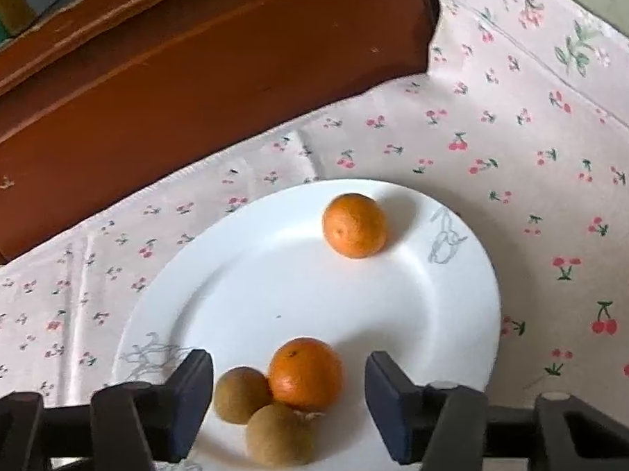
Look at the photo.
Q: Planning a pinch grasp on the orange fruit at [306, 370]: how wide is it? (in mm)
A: 33 millimeters.
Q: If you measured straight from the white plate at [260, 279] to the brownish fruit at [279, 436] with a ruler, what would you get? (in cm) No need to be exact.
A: 11 centimeters.
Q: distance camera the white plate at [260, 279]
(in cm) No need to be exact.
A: 30 centimeters.
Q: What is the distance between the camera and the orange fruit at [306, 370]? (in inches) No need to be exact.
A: 8 inches.
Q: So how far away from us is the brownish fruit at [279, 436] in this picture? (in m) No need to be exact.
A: 0.20 meters.
